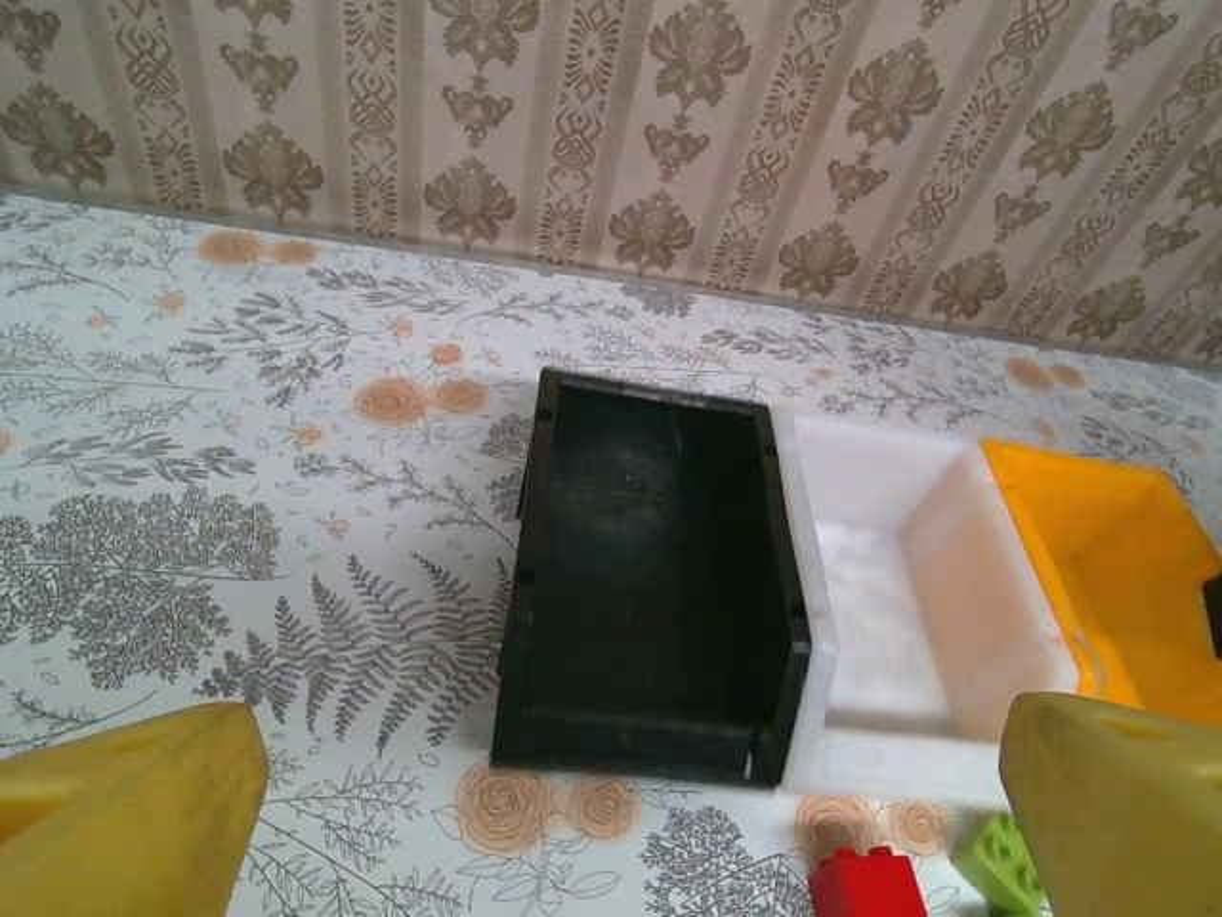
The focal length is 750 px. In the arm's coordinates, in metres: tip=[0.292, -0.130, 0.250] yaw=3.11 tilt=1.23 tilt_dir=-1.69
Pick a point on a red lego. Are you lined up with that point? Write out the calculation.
Red lego: pixel (875, 883)
Spot straight below the gripper: below the image
Error right in the image ≈ 0.147 m
Error up in the image ≈ 0.042 m
Image right, in the arm's axes = (cos(yaw), sin(yaw)) = (cos(3.11), sin(3.11)) = (-1.000, 0.032)
Image up, in the arm's axes = (-sin(yaw), cos(yaw)) = (-0.032, -1.000)
Move = error right × image right + error up × image up = 0.147 × (-1.000, 0.032) + 0.042 × (-0.032, -1.000) = (-0.148, -0.037) m
Target = tip + move = (0.292, -0.130) + (-0.148, -0.037) = (0.144, -0.167) m
Distance to move = √((-0.148)² + (-0.037)²) = 0.153 m
Lined up (within 0.02 m)? 0.153 ≥ 0.02, so no
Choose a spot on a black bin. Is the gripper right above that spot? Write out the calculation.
Black bin: pixel (650, 574)
Spot straight below the gripper: below the image
Error right in the image ≈ 0.065 m
Error up in the image ≈ 0.188 m
Image right, in the arm's axes = (cos(yaw), sin(yaw)) = (cos(3.11), sin(3.11)) = (-1.000, 0.032)
Image up, in the arm's axes = (-sin(yaw), cos(yaw)) = (-0.032, -1.000)
Move = error right × image right + error up × image up = 0.065 × (-1.000, 0.032) + 0.188 × (-0.032, -1.000) = (-0.071, -0.186) m
Target = tip + move = (0.292, -0.130) + (-0.071, -0.186) = (0.221, -0.316) m
Distance to move = √((-0.071)² + (-0.186)²) = 0.199 m
Lined up (within 0.02 m)? 0.199 ≥ 0.02, so no
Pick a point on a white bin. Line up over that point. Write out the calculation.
White bin: pixel (917, 612)
Spot straight below the gripper: below the image
Error right in the image ≈ 0.220 m
Error up in the image ≈ 0.187 m
Image right, in the arm's axes = (cos(yaw), sin(yaw)) = (cos(3.11), sin(3.11)) = (-1.000, 0.032)
Image up, in the arm's axes = (-sin(yaw), cos(yaw)) = (-0.032, -1.000)
Move = error right × image right + error up × image up = 0.220 × (-1.000, 0.032) + 0.187 × (-0.032, -1.000) = (-0.226, -0.180) m
Target = tip + move = (0.292, -0.130) + (-0.226, -0.180) = (0.066, -0.310) m
Distance to move = √((-0.226)² + (-0.180)²) = 0.289 m
Lined up before the move (within 0.02 m)? 0.289 ≥ 0.02, so no
